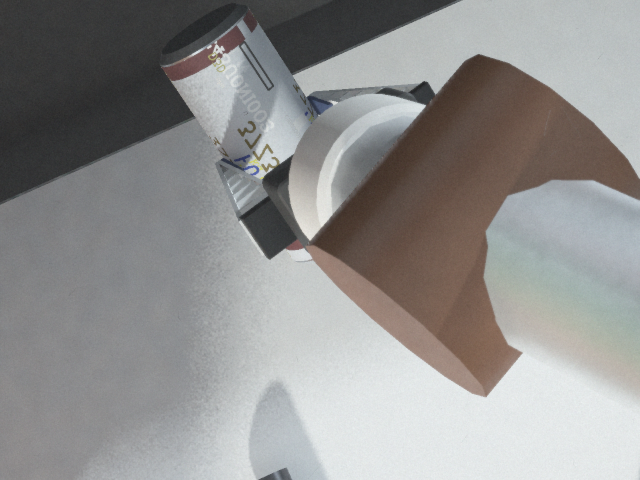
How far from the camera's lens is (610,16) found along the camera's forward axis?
991 millimetres

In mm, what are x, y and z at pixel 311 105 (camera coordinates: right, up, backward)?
(-4, 69, -829)

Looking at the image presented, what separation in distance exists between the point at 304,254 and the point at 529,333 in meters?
0.31

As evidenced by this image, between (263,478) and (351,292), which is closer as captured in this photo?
(351,292)

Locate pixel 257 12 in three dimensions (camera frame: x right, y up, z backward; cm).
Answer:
(-3.8, 13.7, -97.1)

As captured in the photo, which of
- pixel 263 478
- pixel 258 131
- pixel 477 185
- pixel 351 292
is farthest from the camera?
pixel 263 478

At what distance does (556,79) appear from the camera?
3.230 ft

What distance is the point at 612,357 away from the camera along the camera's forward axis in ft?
1.68

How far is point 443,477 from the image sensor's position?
0.94 meters

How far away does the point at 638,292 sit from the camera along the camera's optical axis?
50.4 centimetres

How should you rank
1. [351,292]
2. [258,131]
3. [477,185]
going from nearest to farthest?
[477,185] → [351,292] → [258,131]

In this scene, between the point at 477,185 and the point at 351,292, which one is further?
the point at 351,292

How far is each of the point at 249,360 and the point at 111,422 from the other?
0.09m

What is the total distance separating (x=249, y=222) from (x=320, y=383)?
267 millimetres

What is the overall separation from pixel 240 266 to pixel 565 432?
0.710ft

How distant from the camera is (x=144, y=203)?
0.97m

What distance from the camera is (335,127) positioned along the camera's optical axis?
2.133 feet

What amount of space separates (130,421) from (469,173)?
453mm

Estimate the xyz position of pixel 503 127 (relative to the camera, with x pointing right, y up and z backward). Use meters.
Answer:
(0.063, 0.038, -0.550)

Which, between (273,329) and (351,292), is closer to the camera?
(351,292)

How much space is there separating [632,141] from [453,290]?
1.535ft

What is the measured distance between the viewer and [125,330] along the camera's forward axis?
3.147 ft

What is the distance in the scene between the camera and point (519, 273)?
53.3 cm
